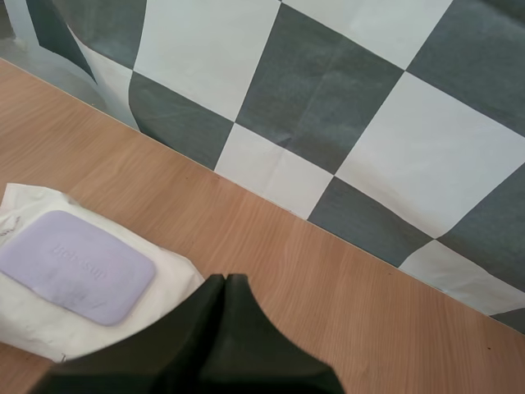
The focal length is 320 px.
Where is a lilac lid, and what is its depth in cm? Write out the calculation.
Position in the image: (80, 268)
Edge pixels: (21, 231), (135, 302)
Apparent size = √((135 − 21)² + (302 − 231)²) = 134 px
Physical size ≈ 11.1 cm
Distance = focal length × physical size ÷ apparent size = 320 × 11.1 ÷ 134 = 26.5 cm
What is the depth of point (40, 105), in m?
0.439
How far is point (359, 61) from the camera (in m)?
0.346
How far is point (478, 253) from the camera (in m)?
0.400
